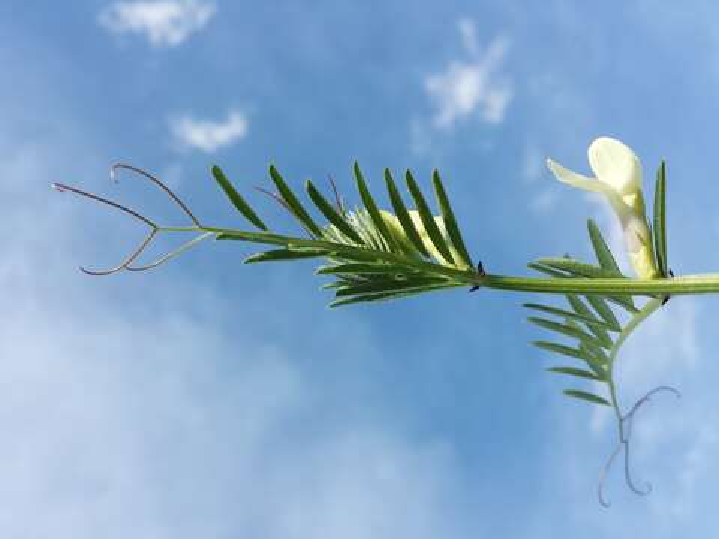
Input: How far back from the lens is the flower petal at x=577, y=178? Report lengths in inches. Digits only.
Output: 9.2
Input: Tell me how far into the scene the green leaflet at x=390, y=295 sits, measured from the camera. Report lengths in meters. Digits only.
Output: 0.239
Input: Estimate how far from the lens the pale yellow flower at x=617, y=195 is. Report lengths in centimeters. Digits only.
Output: 23.6
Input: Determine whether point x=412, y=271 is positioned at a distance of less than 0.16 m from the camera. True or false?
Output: False.
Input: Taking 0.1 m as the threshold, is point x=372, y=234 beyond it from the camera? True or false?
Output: True.
